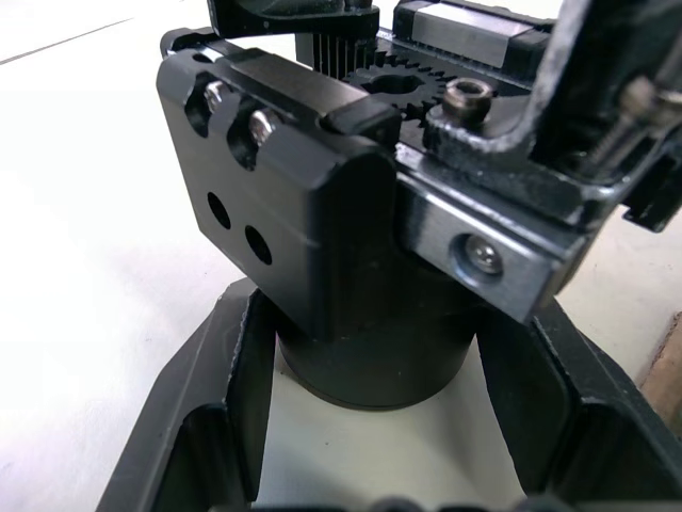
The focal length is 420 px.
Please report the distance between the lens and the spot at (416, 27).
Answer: 7.5 cm
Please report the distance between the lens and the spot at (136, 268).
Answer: 12.0 cm
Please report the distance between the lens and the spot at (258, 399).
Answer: 7.2 cm
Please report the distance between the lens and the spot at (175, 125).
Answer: 6.6 cm
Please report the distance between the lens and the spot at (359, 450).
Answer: 8.8 cm
